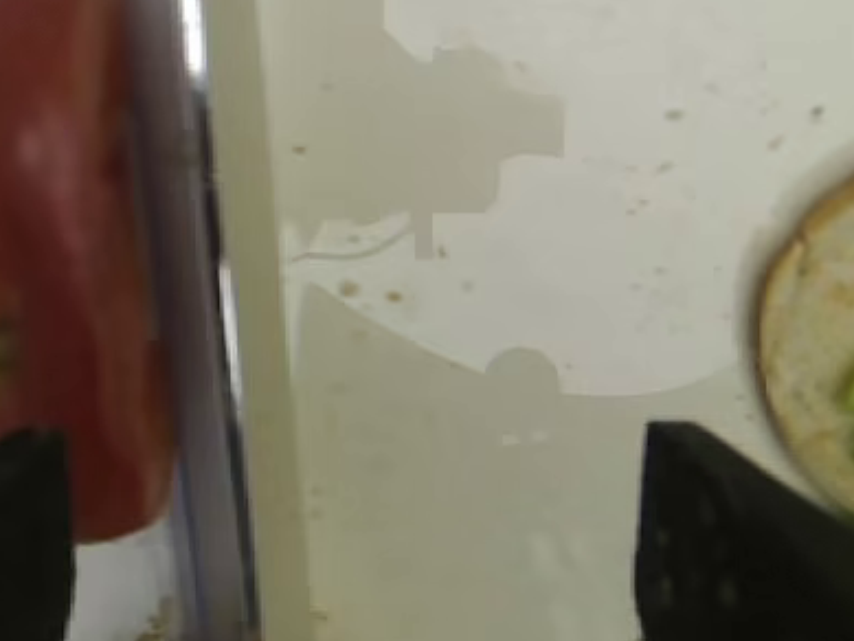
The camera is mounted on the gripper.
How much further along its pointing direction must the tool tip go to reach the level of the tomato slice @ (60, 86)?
0.036 metres
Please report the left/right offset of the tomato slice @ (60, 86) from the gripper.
Left 0.038 metres
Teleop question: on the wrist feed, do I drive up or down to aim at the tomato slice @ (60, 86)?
Up
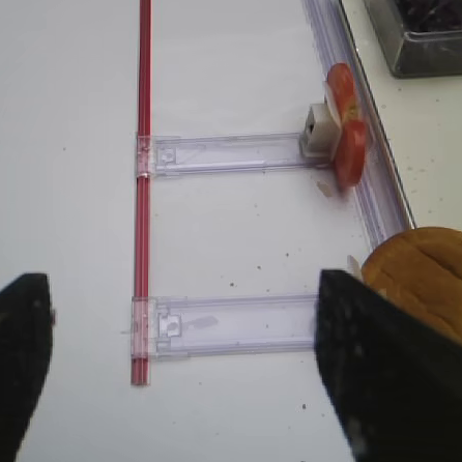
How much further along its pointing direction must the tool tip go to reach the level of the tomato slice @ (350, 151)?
0.226 metres
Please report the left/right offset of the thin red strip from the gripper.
Left 0.026 metres
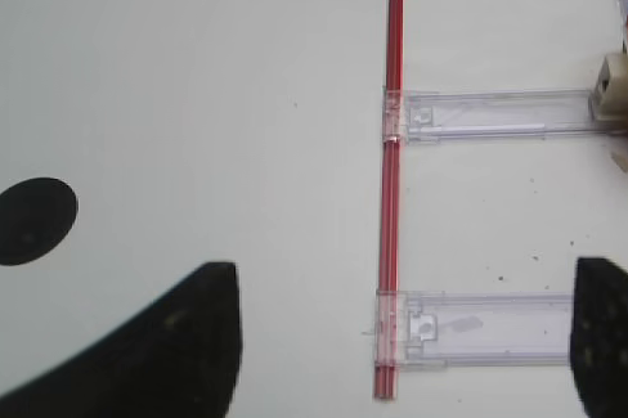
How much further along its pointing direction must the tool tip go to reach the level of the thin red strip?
0.199 metres
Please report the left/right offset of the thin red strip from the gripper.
Left 0.007 metres
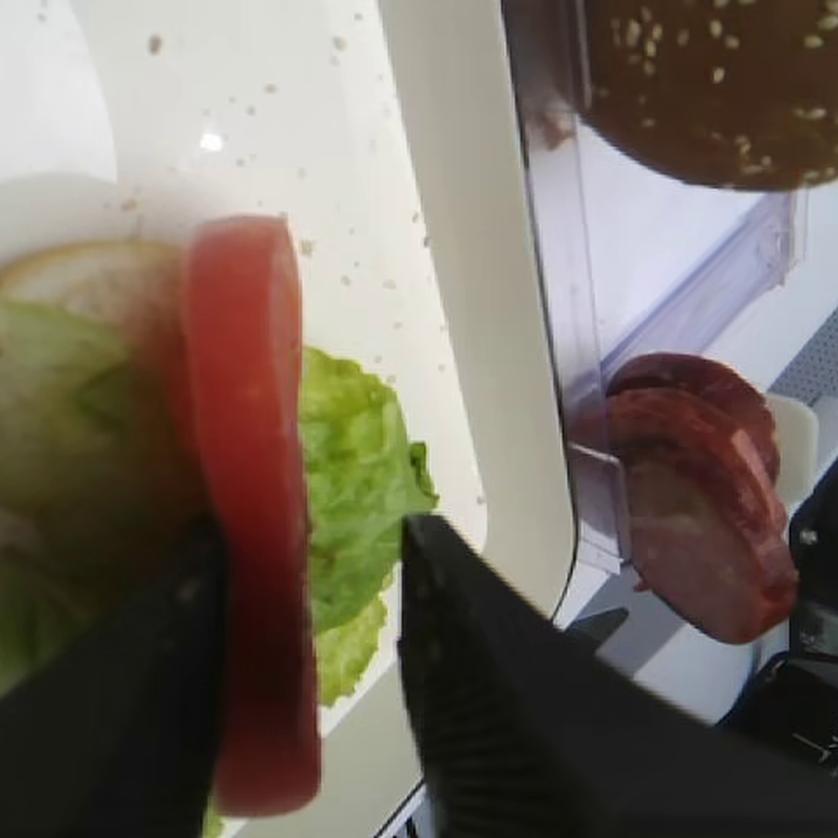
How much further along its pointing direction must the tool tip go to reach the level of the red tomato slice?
0.007 metres
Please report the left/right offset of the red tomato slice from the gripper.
Left 0.010 metres
